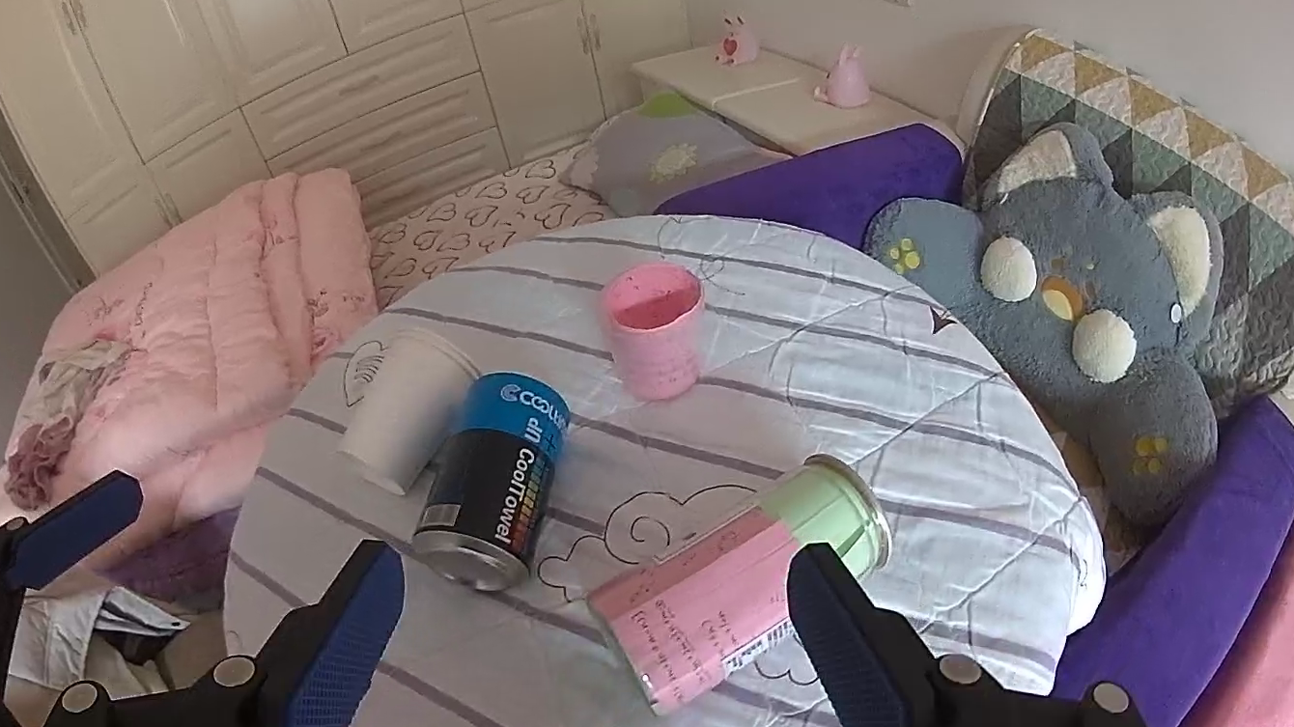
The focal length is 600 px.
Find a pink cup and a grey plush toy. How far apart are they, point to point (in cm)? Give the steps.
Pink cup: pixel (655, 334), depth ≈ 34.7 cm
Grey plush toy: pixel (1097, 305), depth ≈ 55.5 cm
Difference across the image ≈ 61.8 cm
Depth difference = 55.5 - 34.7 = 20.8 cm
Distance = √(difference across the image² + depth difference²) = √(61.8² + 20.8²) = 65.2 cm
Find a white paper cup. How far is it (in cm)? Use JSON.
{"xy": [402, 411], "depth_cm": 35.6}
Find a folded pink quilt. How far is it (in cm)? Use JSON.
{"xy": [218, 334], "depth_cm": 90.4}
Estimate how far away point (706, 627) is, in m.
0.228
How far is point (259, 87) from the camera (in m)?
1.513
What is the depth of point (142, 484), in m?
0.767
